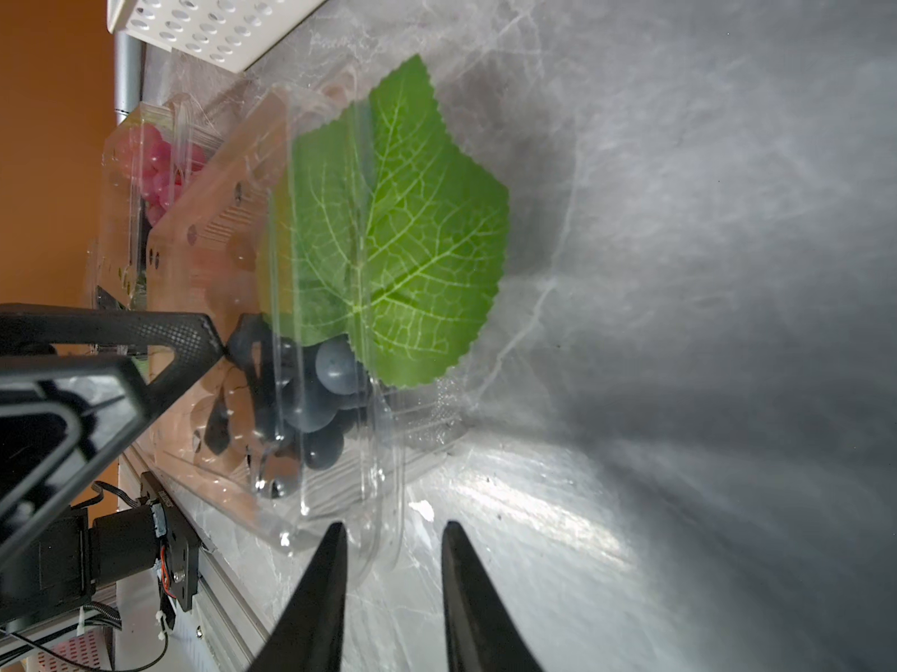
Lining the jaws up with the green leaf at column 394, row 233 requires a translation of 1 millimeter left and 66 millimeters up.
The approach depth from the fingertips to the green leaf at column 394, row 233 is about 29 millimeters.
